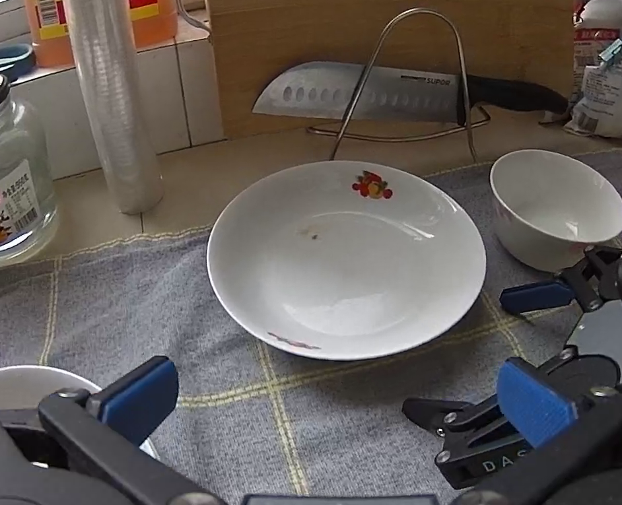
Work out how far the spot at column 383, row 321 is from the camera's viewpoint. 313 millimetres
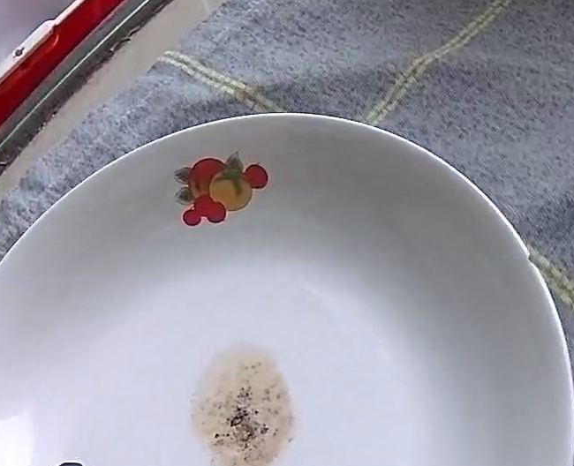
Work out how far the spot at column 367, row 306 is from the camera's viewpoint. 157 millimetres
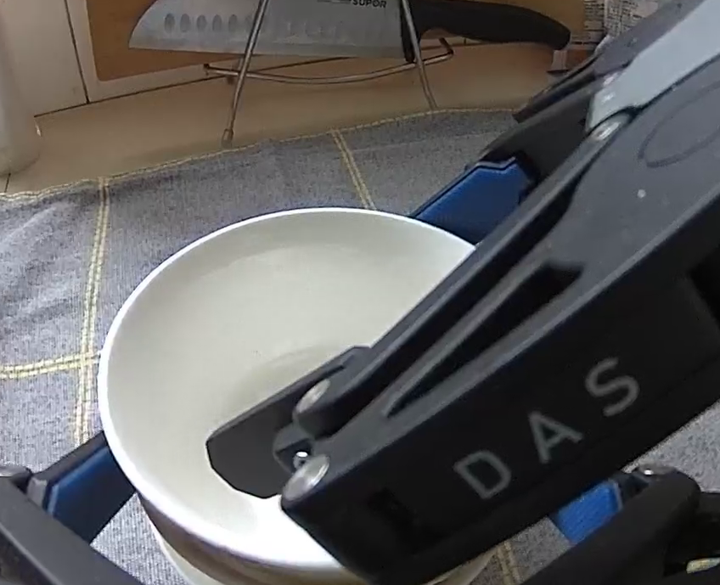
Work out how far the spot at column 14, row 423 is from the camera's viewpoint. 246 millimetres
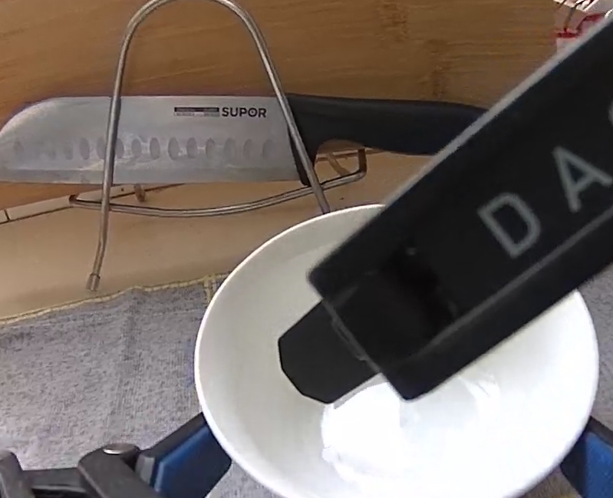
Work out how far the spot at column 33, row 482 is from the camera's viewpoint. 94 millimetres
